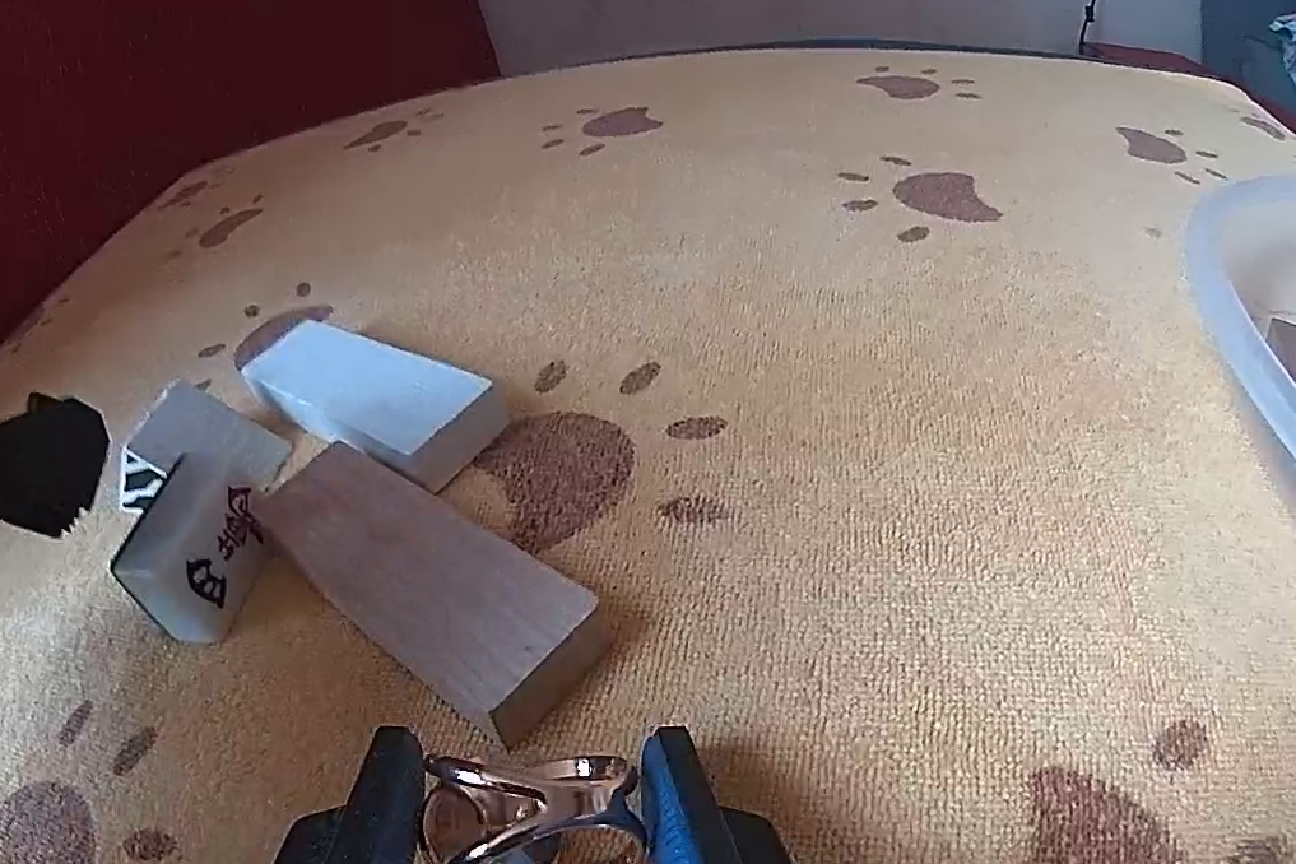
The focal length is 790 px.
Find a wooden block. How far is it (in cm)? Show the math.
Position in the image: (458, 604)
Endpoints: (377, 642), (476, 524)
Apparent size = sqrt((476 - 377)**2 + (642 - 524)**2) = 154 px
Real size ~ 3.0 cm
Depth = focal length * real size / apparent size = 790 * 3.0 / 154 = 15.4 cm
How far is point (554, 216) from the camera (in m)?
0.275
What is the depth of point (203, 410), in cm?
20.5
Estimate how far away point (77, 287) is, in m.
0.416
